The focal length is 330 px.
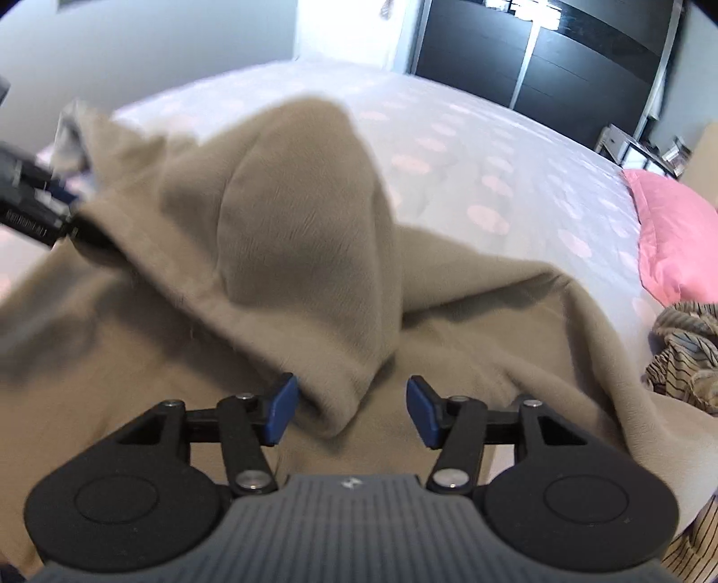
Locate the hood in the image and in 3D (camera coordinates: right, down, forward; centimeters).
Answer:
[291, 215], at (-3.0, -4.2, 15.4)

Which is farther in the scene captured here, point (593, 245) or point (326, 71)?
point (326, 71)

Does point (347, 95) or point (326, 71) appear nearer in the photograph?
point (347, 95)

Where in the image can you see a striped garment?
[687, 354]

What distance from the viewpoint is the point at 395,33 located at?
72.41 inches

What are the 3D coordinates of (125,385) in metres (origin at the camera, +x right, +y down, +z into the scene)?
(-0.184, 0.066, 0.216)

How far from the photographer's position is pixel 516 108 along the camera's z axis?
6.147 feet

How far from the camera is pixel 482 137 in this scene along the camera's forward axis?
0.754 m

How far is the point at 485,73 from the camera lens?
1812 millimetres

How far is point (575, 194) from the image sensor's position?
63.5 cm

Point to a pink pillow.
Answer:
(673,238)

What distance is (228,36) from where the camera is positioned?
1.562 metres

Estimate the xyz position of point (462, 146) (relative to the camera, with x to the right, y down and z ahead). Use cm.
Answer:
(24.0, -35.1, 67.0)

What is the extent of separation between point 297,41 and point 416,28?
0.992 m

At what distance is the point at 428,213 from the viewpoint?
0.444 meters

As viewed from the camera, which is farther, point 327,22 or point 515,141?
point 327,22

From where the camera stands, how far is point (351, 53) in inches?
82.19

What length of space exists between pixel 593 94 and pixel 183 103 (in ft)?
7.771

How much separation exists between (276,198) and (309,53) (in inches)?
114.34

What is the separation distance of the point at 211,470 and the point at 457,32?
8.601ft
